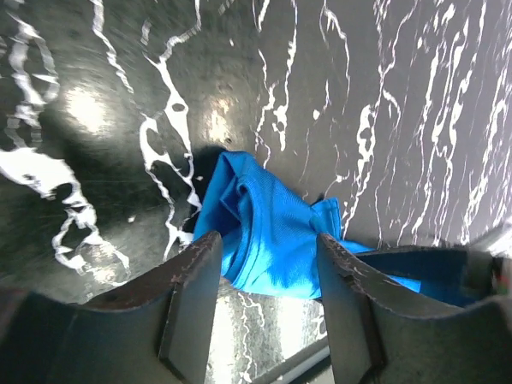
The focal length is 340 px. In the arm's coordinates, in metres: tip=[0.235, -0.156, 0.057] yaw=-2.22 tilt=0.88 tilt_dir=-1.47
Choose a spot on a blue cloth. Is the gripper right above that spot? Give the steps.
Blue cloth: at (269, 227)
Where the gripper would land: (244, 226)
Gap right in the picture: about 0.018 m
Gap up in the picture: about -0.007 m
Picture right, in the arm's axes = (cos(yaw), sin(yaw)) = (cos(-2.22), sin(-2.22)) = (-0.605, -0.797)
Picture up, in the arm's axes = (-sin(yaw), cos(yaw)) = (0.797, -0.605)
Move = gap right * picture right + gap up * picture up = 0.018 * (-0.605, -0.797) + (-0.007) * (0.797, -0.605) = (-0.016, -0.010) m
New position = tip + move = (0.235, -0.156) + (-0.016, -0.010) = (0.219, -0.166) m
Length of the move = sqrt((-0.016)^2 + (-0.010)^2) = 0.019 m
Lined up (within 0.02 m)? 0.019 < 0.02, so yes
